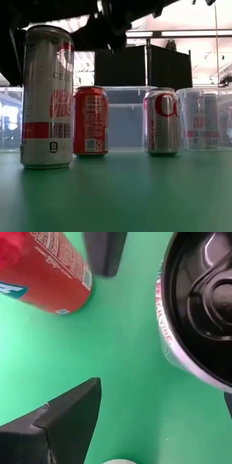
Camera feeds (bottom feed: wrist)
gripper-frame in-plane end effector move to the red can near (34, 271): 3 in to the left, 2 in up
